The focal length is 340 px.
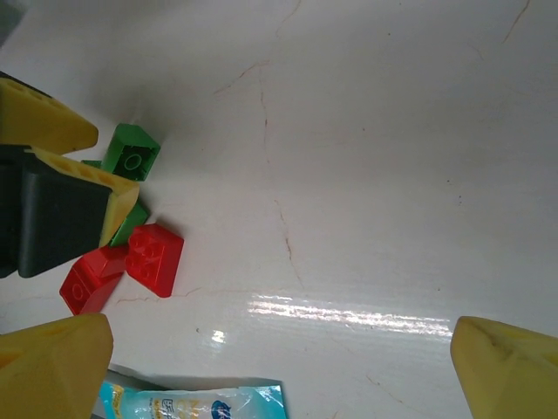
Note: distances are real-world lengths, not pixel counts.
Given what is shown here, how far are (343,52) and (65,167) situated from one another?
149mm

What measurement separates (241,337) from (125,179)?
12.5cm

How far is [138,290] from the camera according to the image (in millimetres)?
272

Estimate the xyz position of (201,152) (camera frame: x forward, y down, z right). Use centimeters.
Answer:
(23.0, -3.8, -5.1)

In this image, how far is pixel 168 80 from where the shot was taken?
0.239 m

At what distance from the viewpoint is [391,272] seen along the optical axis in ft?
0.585

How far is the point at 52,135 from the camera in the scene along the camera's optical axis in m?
0.225

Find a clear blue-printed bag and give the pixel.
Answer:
[192, 401]

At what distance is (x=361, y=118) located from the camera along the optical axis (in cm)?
17.8

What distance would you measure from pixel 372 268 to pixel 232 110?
12.7cm

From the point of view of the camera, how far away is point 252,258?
8.59 inches

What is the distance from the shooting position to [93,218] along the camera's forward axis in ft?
0.552

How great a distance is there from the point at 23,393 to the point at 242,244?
159 mm

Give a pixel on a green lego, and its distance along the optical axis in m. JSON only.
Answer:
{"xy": [131, 153], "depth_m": 0.237}

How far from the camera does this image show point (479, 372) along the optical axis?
83 millimetres

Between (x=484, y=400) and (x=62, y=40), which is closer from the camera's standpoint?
(x=484, y=400)

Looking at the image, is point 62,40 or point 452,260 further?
point 62,40

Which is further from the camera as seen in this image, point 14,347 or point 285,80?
point 285,80

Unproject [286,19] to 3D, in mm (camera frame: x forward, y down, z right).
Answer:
(194, -108, 5)
